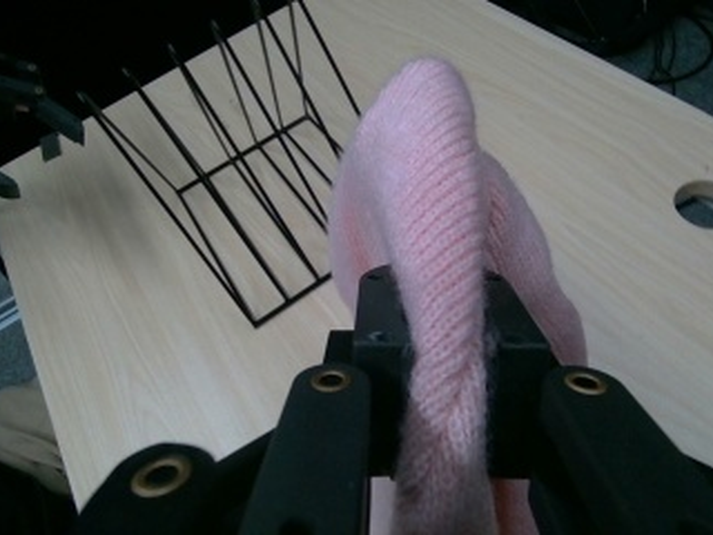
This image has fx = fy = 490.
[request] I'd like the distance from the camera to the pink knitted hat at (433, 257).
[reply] Approx. 8.2 centimeters.
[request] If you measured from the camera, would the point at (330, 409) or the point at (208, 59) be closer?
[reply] The point at (330, 409).
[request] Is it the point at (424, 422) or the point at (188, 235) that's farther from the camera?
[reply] The point at (188, 235).
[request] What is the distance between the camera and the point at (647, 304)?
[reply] Approx. 33.4 centimeters.
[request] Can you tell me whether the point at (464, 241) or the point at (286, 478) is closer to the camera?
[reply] The point at (286, 478).
